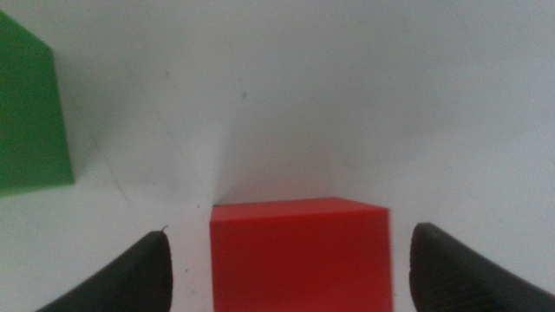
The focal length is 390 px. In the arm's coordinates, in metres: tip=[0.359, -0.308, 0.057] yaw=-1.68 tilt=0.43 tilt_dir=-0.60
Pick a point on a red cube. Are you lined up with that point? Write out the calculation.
Red cube: at (299, 256)
Where the gripper would land: (290, 258)
Offset right in the image ≈ 0.000 m
Offset up in the image ≈ 0.003 m
Image right, in the arm's axes = (cos(yaw), sin(yaw)) = (cos(-1.68), sin(-1.68)) = (-0.109, -0.994)
Image up, in the arm's axes = (-sin(yaw), cos(yaw)) = (0.994, -0.109)
Move = offset right * image right + offset up * image up = 0.000 * (-0.109, -0.994) + 0.003 * (0.994, -0.109) = (0.003, 0.000) m
Goal = tip + move = (0.359, -0.308) + (0.003, 0.000) = (0.362, -0.308) m
Distance to move = sqrt(0.003^2 + 0.000^2) = 0.003 m
Lined up (within 0.02 m)? 0.003 < 0.02, so yes
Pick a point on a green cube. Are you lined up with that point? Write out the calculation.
Green cube: at (30, 113)
Where the gripper would land: (290, 258)
Offset right in the image ≈ -0.078 m
Offset up in the image ≈ 0.048 m
Image right, in the arm's axes = (cos(yaw), sin(yaw)) = (cos(-1.68), sin(-1.68)) = (-0.109, -0.994)
Image up, in the arm's axes = (-sin(yaw), cos(yaw)) = (0.994, -0.109)
Move = offset right * image right + offset up * image up = -0.078 * (-0.109, -0.994) + 0.048 * (0.994, -0.109) = (0.056, 0.072) m
Goal = tip + move = (0.359, -0.308) + (0.056, 0.072) = (0.415, -0.236) m
Distance to move = sqrt(0.056^2 + 0.072^2) = 0.091 m
Lined up (within 0.02 m)? 0.091 >= 0.02, so no
